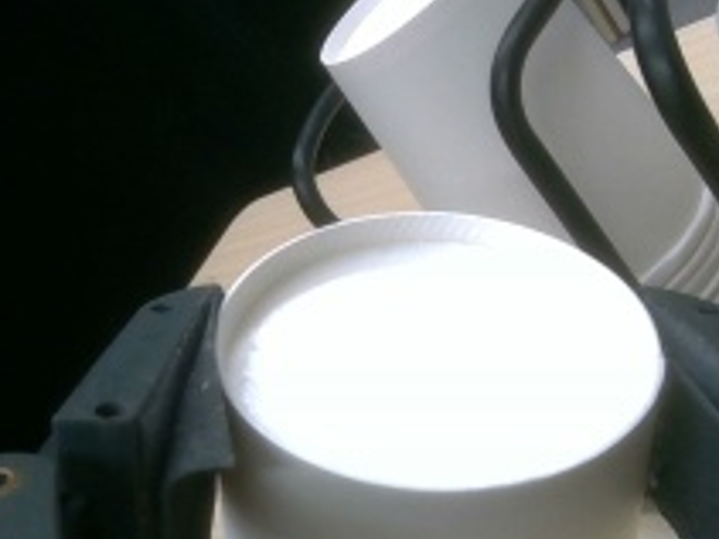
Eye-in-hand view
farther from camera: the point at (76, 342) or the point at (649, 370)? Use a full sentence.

Comparing the point at (76, 342) with the point at (649, 370), the object at greater depth is the point at (76, 342).

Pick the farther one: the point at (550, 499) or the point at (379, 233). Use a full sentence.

Comparing the point at (379, 233) and the point at (550, 499), the more distant object is the point at (379, 233).

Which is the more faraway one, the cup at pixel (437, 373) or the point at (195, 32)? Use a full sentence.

Between the cup at pixel (437, 373) and the point at (195, 32), the object deeper in the scene is the point at (195, 32).

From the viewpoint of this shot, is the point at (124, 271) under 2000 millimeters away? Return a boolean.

true

